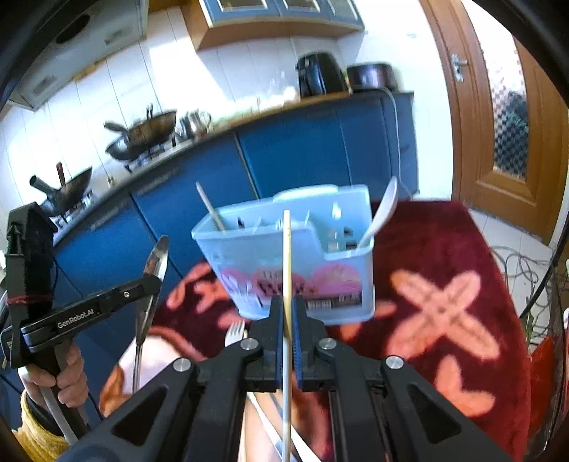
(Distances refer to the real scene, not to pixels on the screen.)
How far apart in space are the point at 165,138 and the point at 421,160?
1586mm

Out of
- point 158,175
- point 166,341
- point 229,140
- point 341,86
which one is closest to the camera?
point 166,341

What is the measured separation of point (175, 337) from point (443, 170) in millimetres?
1683

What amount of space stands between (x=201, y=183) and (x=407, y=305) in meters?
0.644

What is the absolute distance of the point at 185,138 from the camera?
0.889 m

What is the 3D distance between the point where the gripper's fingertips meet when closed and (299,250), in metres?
0.074

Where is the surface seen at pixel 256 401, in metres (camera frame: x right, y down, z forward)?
(-0.029, 0.161, 0.183)

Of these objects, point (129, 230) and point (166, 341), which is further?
point (129, 230)

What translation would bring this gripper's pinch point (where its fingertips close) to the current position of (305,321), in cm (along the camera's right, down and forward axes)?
(0.8, -0.3, -3.5)

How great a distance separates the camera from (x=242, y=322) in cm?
28.5

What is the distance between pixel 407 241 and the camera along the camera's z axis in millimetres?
320

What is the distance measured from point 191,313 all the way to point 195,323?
2.8 centimetres

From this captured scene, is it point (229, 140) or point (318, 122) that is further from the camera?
point (318, 122)

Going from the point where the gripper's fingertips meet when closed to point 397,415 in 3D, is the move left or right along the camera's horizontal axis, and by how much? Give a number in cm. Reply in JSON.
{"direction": "right", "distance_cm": 3.3}

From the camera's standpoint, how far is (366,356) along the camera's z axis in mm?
196

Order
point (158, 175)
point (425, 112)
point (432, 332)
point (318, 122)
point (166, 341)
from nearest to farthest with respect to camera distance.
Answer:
point (432, 332)
point (166, 341)
point (158, 175)
point (318, 122)
point (425, 112)

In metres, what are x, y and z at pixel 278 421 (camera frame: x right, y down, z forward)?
(-0.006, 0.170, 0.162)

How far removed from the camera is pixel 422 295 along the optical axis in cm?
23.2

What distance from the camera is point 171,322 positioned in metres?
0.313

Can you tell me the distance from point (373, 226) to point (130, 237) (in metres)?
0.682

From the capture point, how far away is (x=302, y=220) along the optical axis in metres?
0.247

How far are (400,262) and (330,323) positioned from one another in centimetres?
14.2

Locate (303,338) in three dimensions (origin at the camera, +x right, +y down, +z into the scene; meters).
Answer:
(0.007, 0.037, 0.083)

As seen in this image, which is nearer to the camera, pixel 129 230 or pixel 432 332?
pixel 432 332

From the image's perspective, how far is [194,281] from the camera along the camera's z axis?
403 millimetres

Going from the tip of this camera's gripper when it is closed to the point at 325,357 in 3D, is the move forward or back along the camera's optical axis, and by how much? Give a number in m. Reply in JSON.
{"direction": "back", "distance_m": 0.056}

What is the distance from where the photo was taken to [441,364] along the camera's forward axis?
15.3 centimetres
